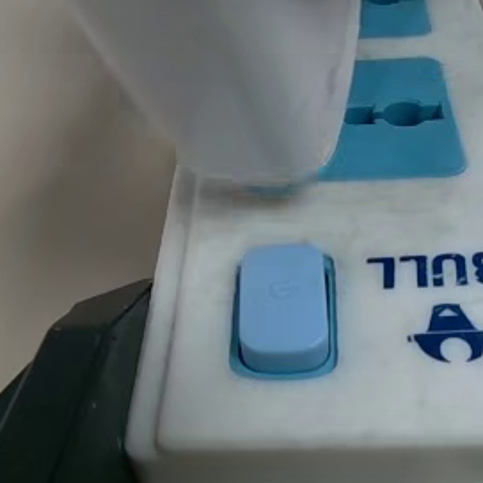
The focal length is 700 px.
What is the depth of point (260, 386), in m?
0.080
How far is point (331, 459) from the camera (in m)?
0.077
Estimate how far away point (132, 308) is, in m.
0.087
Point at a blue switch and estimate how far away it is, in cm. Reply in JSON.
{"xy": [283, 292], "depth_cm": 8.5}
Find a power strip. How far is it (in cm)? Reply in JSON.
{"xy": [464, 407], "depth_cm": 7.6}
